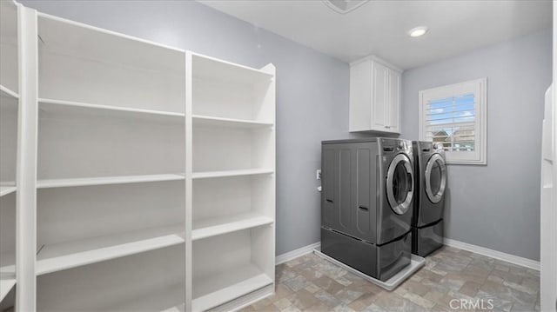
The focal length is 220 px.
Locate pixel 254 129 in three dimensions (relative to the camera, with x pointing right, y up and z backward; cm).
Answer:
(-22, 24, -202)

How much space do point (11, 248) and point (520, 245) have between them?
404 centimetres

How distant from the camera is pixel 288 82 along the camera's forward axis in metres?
2.33

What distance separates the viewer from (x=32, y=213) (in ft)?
3.30

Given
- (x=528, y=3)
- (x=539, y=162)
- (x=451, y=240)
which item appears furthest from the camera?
(x=451, y=240)

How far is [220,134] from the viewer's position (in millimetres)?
1883

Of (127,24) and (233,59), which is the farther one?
(233,59)

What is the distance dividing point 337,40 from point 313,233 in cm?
215

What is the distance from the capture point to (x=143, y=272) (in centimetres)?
157

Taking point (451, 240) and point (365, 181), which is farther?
point (451, 240)

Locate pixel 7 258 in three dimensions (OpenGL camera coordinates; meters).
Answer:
(-1.40, -0.53, -1.14)

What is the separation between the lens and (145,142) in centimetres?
156

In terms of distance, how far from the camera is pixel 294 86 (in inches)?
93.8

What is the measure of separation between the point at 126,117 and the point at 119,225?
0.73 m

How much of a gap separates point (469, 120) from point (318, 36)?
201cm

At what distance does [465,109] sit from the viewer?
2590 mm

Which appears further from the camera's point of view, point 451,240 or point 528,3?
point 451,240

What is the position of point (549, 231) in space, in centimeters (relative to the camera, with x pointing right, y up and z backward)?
(128, -36, -104)

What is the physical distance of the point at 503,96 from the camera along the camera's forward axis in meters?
2.34

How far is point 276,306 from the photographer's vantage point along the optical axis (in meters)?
1.64

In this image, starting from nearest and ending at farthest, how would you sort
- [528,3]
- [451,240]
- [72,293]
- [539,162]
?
[72,293] → [528,3] → [539,162] → [451,240]

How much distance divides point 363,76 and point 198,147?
2.18 metres

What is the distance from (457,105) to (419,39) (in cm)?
99
